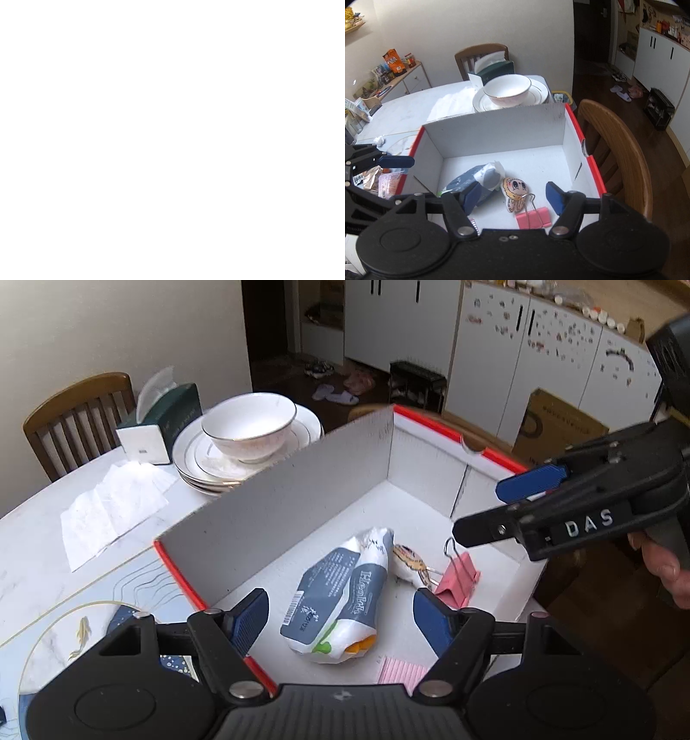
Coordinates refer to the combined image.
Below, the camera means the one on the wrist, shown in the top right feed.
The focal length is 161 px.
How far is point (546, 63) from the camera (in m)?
1.16
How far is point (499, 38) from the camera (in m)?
1.01
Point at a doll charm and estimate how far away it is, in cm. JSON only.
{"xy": [514, 189], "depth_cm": 24.9}
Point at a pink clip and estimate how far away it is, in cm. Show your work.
Location: (532, 217)
Edge pixels: (515, 216), (547, 208)
Span in the image = √((547 - 515)² + (216 - 208)²) = 33 px
Real span ≈ 4.9 cm
Depth = focal length × real span / span in the image = 161 × 4.9 / 33 = 23.9 cm
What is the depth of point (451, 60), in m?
1.15
